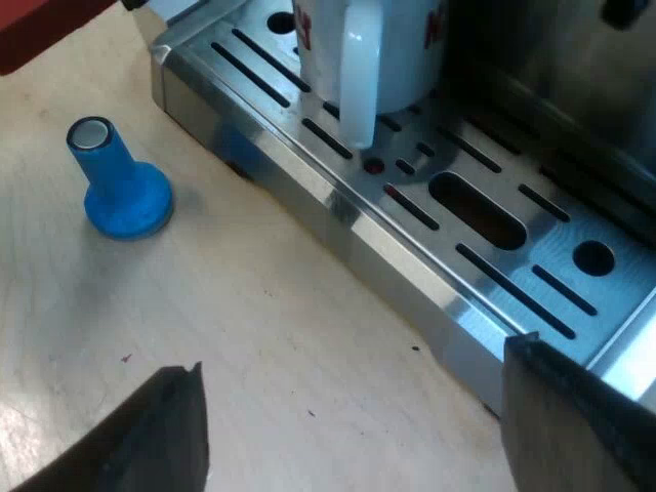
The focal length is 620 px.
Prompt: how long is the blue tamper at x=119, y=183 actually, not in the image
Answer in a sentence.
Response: I make the blue tamper at x=119, y=183 about 7 centimeters.

